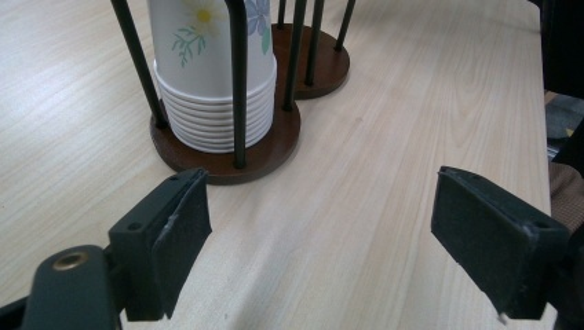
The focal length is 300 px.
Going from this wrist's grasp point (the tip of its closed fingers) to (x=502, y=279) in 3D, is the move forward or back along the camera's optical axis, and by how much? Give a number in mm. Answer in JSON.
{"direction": "back", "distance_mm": 43}

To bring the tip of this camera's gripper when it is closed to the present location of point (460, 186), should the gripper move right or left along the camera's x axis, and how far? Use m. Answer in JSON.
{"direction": "right", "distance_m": 0.038}

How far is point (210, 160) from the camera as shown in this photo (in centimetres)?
19.2

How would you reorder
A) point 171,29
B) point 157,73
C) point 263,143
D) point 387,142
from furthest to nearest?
point 387,142 > point 263,143 > point 157,73 > point 171,29

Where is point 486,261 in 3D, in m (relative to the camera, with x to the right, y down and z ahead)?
(0.050, 0.025, 0.076)

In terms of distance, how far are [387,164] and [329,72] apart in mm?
101

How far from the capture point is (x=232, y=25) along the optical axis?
0.364ft

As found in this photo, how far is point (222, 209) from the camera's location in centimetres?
18.5

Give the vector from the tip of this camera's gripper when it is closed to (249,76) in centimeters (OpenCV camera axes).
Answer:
(-3.2, -5.5, 4.7)

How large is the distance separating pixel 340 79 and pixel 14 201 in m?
0.244

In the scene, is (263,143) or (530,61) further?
(530,61)

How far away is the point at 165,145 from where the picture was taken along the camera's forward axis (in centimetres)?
19.6

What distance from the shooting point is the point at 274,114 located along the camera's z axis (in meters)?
0.224

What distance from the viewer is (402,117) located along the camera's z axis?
254mm

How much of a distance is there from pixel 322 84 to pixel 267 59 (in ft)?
0.315

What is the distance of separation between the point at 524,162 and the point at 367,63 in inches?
6.35

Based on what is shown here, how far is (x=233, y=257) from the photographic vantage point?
168mm

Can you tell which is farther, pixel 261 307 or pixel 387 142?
pixel 387 142

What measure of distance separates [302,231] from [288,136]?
69 millimetres

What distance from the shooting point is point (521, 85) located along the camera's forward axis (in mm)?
303

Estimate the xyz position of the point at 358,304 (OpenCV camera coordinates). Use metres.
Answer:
(0.036, 0.075, 0.159)

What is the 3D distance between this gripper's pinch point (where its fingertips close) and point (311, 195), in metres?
0.085

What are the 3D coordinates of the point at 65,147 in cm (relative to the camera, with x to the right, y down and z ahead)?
(-15.4, -1.2, 20.1)

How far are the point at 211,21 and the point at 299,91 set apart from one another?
121mm

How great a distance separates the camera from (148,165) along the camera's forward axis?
199mm

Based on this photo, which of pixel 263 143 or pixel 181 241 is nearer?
pixel 181 241

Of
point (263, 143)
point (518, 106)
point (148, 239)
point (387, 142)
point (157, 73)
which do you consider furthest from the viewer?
point (518, 106)
